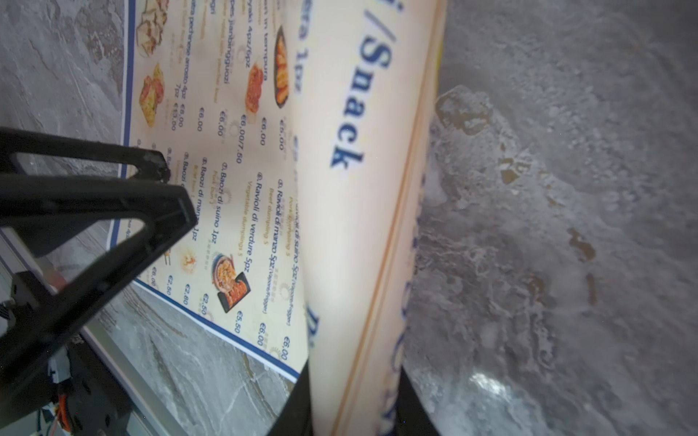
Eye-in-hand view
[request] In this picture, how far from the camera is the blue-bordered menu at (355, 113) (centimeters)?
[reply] It's about 5 cm away.
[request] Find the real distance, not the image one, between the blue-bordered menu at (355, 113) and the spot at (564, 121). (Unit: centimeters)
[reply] About 9 cm apart.
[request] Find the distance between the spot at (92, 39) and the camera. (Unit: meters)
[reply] Somewhere near 0.19 m.
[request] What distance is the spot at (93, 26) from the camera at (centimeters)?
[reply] Approximately 19 cm.
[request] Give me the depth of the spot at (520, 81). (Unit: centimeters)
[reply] 9 cm from the camera.
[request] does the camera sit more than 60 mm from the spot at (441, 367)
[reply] Yes.
